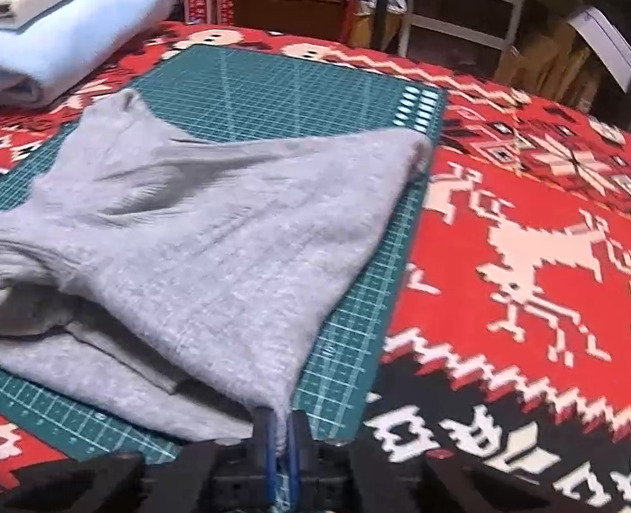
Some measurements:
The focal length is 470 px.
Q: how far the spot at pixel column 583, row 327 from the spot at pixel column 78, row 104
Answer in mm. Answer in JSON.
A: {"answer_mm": 457}
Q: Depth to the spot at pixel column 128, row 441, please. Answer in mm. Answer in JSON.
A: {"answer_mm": 175}
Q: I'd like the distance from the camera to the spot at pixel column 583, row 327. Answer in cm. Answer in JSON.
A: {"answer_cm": 24.7}
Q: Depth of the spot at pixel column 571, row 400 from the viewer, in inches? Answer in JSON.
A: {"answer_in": 8.2}
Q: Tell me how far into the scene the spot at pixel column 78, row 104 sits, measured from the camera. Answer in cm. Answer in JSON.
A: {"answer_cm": 39.7}
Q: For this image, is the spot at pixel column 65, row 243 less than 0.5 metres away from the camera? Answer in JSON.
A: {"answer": true}
